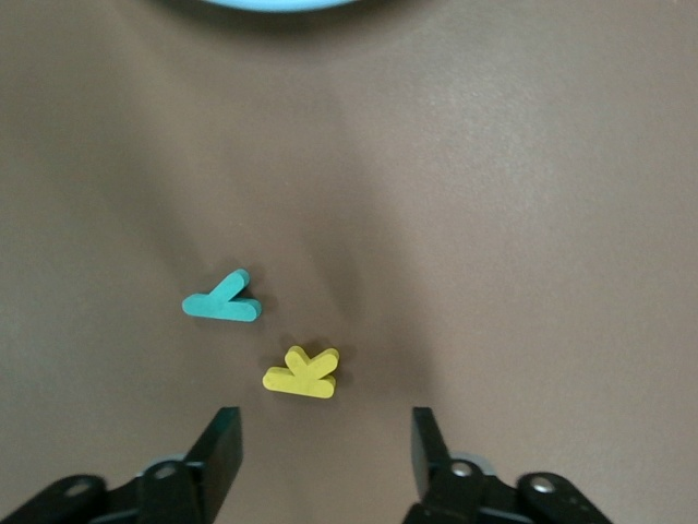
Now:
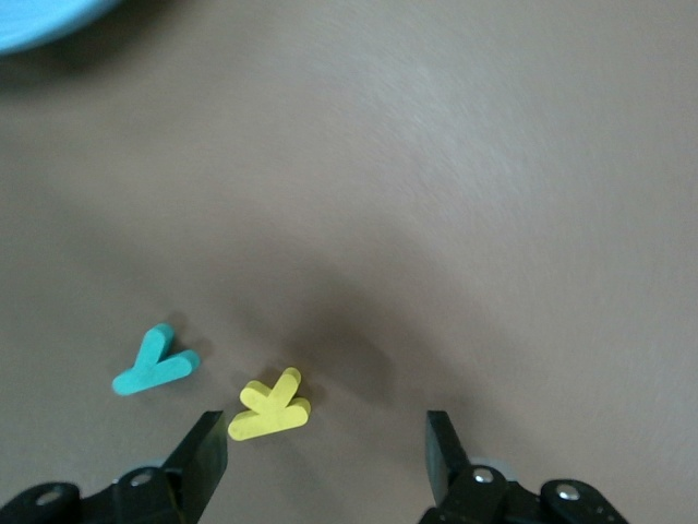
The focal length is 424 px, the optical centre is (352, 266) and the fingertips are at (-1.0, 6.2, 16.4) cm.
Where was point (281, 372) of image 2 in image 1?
[324, 349]
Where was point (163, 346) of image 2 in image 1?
[239, 289]
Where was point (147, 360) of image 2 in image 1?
[222, 295]
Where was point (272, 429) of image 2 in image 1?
[299, 391]
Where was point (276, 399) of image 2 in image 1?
[314, 370]
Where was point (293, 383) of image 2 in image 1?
[334, 363]
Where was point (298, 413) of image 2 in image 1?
[326, 387]
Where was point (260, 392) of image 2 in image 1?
[302, 358]
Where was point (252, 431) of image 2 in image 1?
[282, 386]
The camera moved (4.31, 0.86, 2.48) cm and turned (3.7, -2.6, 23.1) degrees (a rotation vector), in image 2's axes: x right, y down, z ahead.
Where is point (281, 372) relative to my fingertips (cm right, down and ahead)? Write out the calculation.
Same point in image 1: (324, 349)
Lens distortion: small
With the camera's turn undone = (324, 349) rotated by (-3.7, 2.6, -23.1) degrees = (383, 378)
Disparity in x = 383 - 281 = 102 px
Pixels from centre = 383 - 352 = 31 px
Depth = (focal length × move right - pixels from centre × move ahead) / disparity = (424 × 4.31 - 31 × 2.48) / 102 = (1827.44 - 76.88) / 102 = 1750.56 / 102 = 17.2 cm
Right of the camera = (x - centre x) × depth / focal length = (281 - 352) × 17.2 / 424 = -2.9 cm
Down from the camera = (y - centre y) × depth / focal length = (372 - 266) × 17.2 / 424 = 4.3 cm
Offset = (right, down, depth) - fingertips = (-2.9, 4.3, 17.2) - (-1.0, 6.2, 16.4) = (-1.9, -1.9, 0.8) cm
If I closed now, would that point be between the fingertips? no
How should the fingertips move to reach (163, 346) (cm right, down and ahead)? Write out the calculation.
Same point in image 1: (239, 289)
Lens distortion: small
With the camera's turn undone = (239, 289) rotated by (-3.7, 2.6, -23.1) degrees = (281, 354)
Disparity in x = 281 - 163 = 118 px
Pixels from centre = 281 - 352 = -71 px
Depth = (focal length × move right - pixels from centre × move ahead) / disparity = (424 × 4.31 - (-71) × 2.48) / 118 = (1827.44 - (-176.08)) / 118 = 2003.52 / 118 = 17.0 cm
Right of the camera = (x - centre x) × depth / focal length = (163 - 352) × 17.0 / 424 = -7.6 cm
Down from the camera = (y - centre y) × depth / focal length = (346 - 266) × 17.0 / 424 = 3.2 cm
Offset = (right, down, depth) - fingertips = (-7.6, 3.2, 17.0) - (-1.0, 6.2, 16.4) = (-6.6, -3.0, 0.6) cm
If I closed now, would that point be between the fingertips? no
